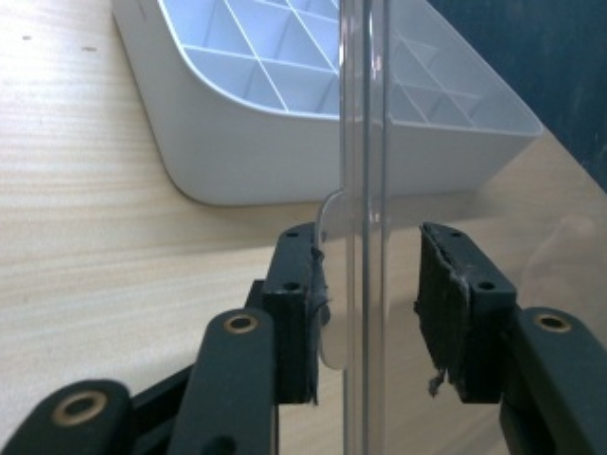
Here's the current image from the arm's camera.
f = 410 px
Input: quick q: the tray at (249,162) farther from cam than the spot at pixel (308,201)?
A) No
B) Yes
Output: A
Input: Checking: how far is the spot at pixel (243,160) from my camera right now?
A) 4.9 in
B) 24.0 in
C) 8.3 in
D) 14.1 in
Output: C
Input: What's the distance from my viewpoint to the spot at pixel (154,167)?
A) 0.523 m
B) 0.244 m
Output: B
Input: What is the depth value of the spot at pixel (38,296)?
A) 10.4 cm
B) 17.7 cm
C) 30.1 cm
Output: B
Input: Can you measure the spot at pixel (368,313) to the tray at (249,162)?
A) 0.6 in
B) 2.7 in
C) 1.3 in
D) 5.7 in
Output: D
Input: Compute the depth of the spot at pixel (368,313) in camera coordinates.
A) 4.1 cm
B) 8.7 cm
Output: B
